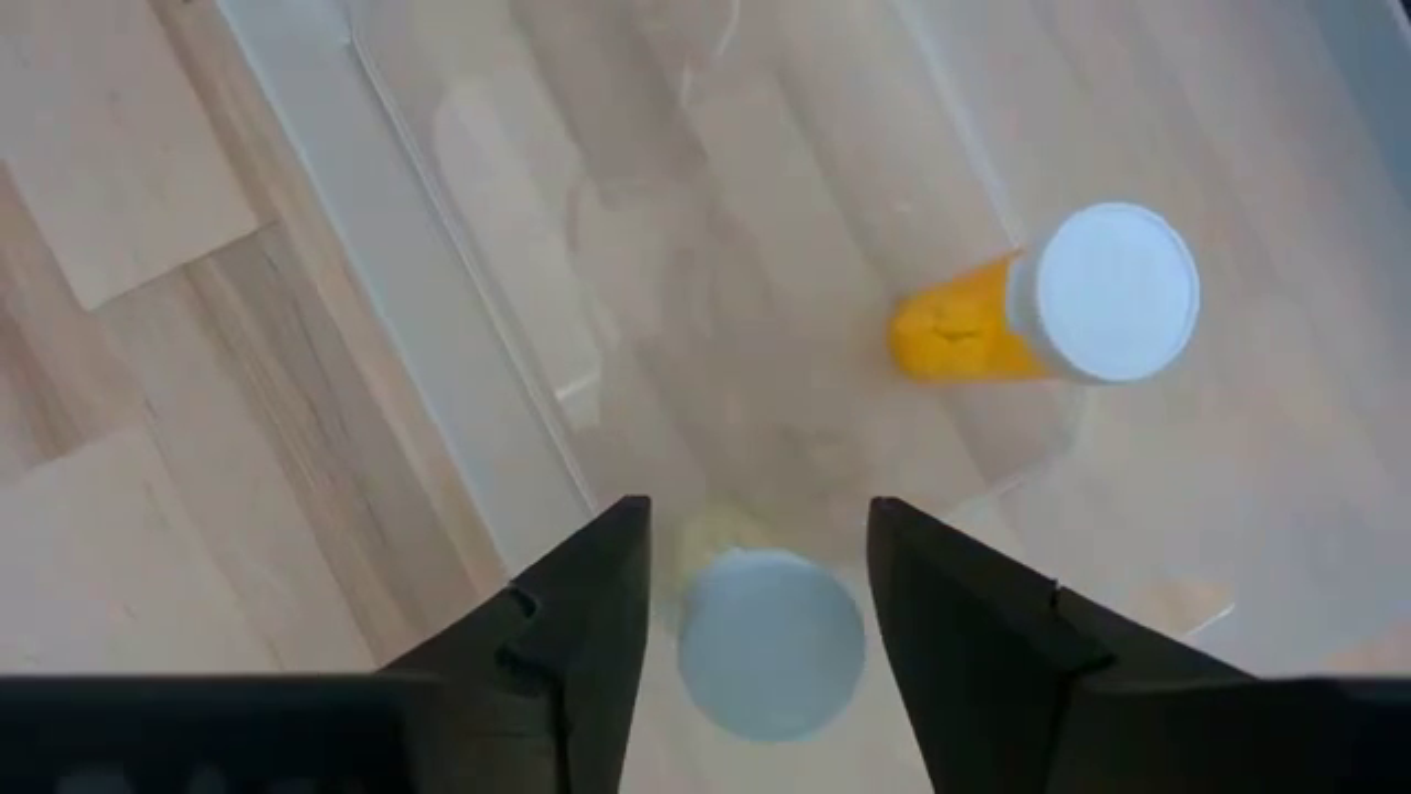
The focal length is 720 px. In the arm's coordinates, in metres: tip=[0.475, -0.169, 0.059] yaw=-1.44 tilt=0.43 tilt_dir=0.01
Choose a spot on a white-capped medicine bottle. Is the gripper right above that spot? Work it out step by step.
White-capped medicine bottle: pixel (768, 640)
Going straight down, the gripper lands at: (734, 499)
Error right in the image: about -0.003 m
Error up in the image: about -0.013 m
Image right, in the arm's axes = (cos(yaw), sin(yaw)) = (cos(-1.44), sin(-1.44)) = (0.130, -0.991)
Image up, in the arm's axes = (-sin(yaw), cos(yaw)) = (0.991, 0.130)
Move = error right * image right + error up * image up = -0.003 * (0.130, -0.991) + (-0.013) * (0.991, 0.130) = (-0.013, 0.001) m
Target = tip + move = (0.475, -0.169) + (-0.013, 0.001) = (0.462, -0.168) m
Length of the move = sqrt((-0.013)^2 + 0.001^2) = 0.013 m
Lined up (within 0.02 m)? 0.013 < 0.02, so yes
